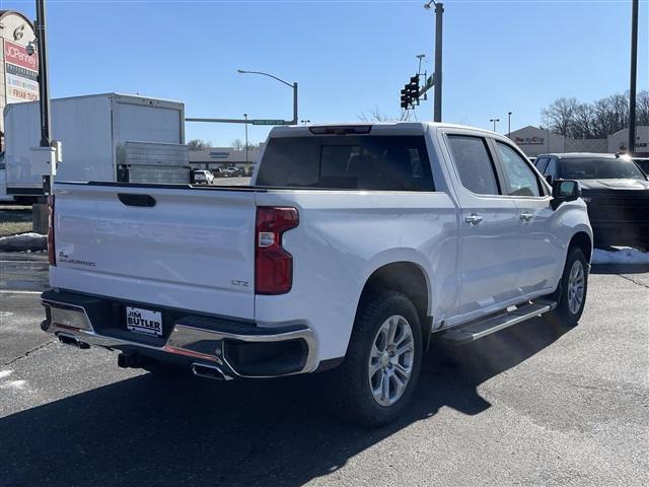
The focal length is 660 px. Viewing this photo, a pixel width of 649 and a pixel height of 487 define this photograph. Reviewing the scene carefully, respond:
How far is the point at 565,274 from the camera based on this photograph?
6.91m

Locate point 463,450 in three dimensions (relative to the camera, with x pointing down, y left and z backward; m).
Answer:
(1.27, -0.85, -4.01)

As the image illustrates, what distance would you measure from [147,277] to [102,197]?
64 centimetres

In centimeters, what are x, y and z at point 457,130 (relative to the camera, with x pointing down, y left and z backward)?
(-93, -110, -539)

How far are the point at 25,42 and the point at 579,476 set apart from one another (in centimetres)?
3489

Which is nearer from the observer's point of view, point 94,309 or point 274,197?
point 274,197

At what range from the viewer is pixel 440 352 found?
632 centimetres

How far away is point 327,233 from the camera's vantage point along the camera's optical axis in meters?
3.73

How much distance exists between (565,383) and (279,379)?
2318 mm

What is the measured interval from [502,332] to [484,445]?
3.06m

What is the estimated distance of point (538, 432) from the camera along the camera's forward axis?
4.30 m

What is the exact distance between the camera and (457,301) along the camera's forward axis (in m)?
4.96

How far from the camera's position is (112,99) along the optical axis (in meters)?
17.7

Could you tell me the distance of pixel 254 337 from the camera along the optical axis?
136 inches

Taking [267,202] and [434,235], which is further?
[434,235]

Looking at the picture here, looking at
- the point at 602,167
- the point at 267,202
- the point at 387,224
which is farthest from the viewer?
the point at 602,167

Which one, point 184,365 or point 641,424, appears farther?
point 641,424

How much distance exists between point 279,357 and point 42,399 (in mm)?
2290

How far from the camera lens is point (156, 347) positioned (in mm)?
3887

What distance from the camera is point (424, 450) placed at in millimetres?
4016

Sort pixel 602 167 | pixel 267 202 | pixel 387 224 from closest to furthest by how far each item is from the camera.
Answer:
pixel 267 202 < pixel 387 224 < pixel 602 167

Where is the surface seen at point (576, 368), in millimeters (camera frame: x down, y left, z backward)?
(1088, -2190, -5707)

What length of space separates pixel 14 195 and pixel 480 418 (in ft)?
69.1
